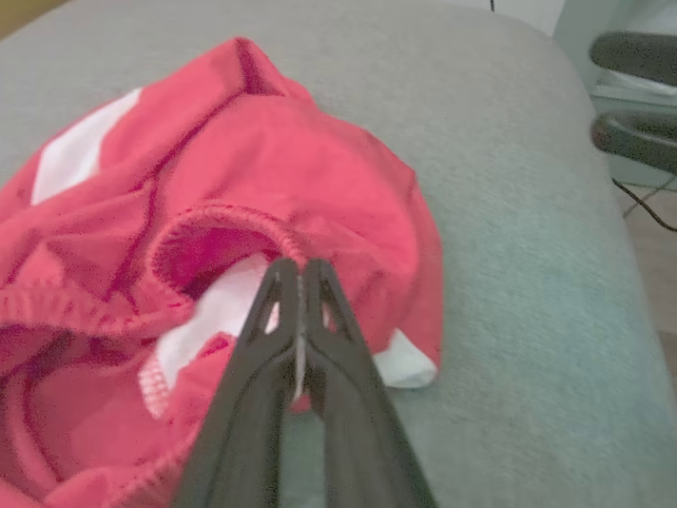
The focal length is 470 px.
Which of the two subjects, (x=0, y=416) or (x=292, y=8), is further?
(x=292, y=8)

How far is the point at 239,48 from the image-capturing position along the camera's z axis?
0.696 feet

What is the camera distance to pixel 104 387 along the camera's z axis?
154 millimetres

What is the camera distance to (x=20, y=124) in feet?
0.841

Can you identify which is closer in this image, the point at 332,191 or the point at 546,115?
the point at 332,191

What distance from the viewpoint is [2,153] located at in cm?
23.6

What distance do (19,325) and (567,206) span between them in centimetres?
26.3

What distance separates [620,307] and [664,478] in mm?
74

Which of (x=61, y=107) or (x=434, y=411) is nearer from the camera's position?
(x=434, y=411)

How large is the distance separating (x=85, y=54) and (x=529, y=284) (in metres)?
0.334

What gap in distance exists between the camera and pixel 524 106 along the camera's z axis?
1.070ft

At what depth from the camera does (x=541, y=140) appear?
11.83 inches

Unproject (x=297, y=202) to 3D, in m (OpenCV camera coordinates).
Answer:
(-0.014, -0.018, 0.161)

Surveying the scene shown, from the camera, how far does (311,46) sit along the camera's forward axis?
35.0cm

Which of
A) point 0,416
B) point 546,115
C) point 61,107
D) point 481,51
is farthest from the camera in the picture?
point 481,51

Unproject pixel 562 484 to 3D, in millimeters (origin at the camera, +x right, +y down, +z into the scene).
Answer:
(78, 81, 168)

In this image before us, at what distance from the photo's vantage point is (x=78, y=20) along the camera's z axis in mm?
373

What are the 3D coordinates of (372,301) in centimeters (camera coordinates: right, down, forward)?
(1.0, 1.4, 14.5)

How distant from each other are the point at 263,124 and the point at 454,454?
0.470 feet

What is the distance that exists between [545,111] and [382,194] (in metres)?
0.210

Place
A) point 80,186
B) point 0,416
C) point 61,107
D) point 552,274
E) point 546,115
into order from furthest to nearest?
point 546,115 > point 61,107 > point 552,274 > point 80,186 > point 0,416

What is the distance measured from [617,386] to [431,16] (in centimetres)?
34.3

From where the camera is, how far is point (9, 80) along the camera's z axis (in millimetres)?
297
